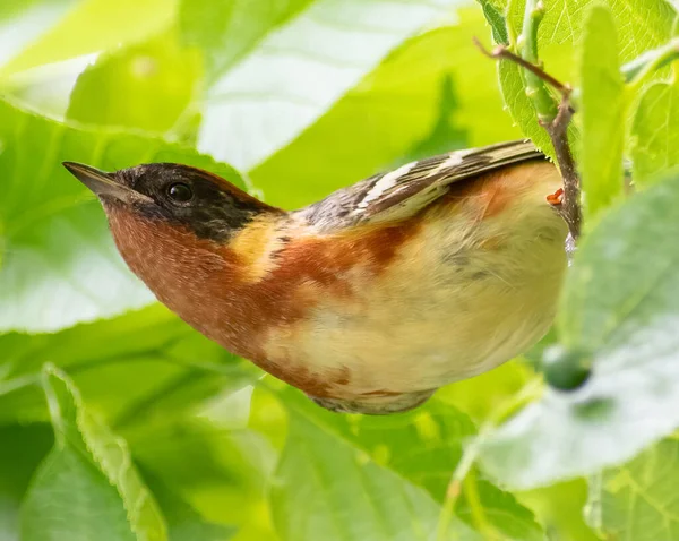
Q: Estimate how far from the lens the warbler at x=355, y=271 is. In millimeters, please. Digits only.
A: 236
